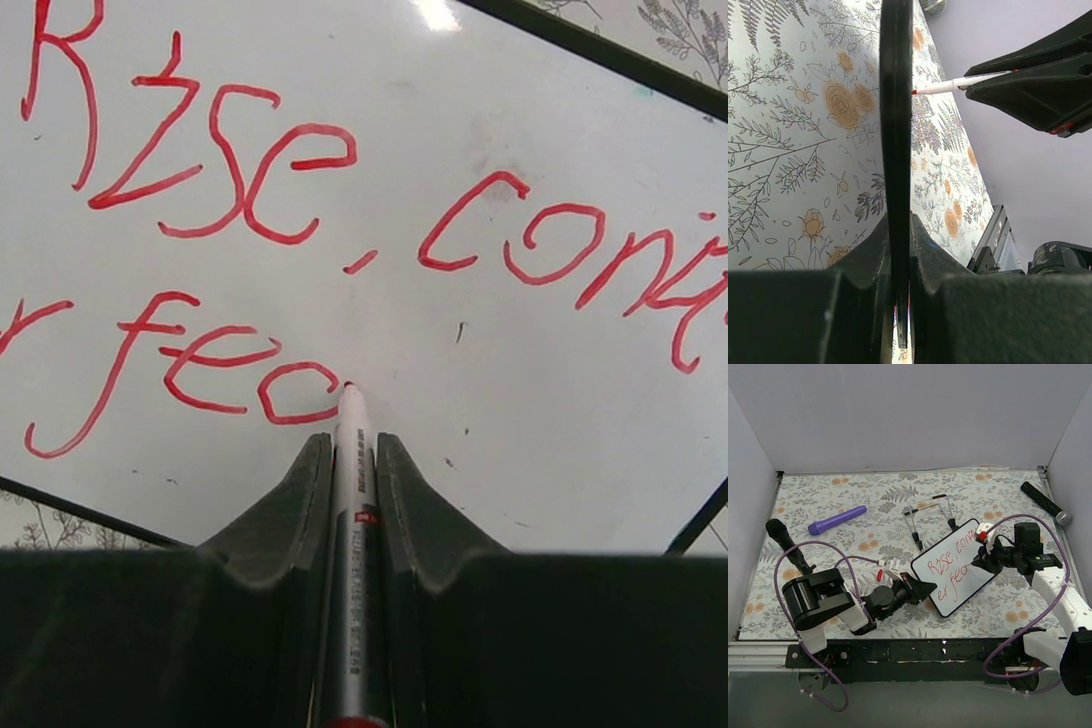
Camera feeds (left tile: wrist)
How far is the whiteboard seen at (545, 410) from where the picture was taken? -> 17.6 cm
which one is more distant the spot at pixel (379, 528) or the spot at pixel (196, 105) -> the spot at pixel (196, 105)
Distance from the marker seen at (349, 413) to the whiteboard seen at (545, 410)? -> 6.1 cm
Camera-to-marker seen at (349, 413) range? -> 15.6 cm
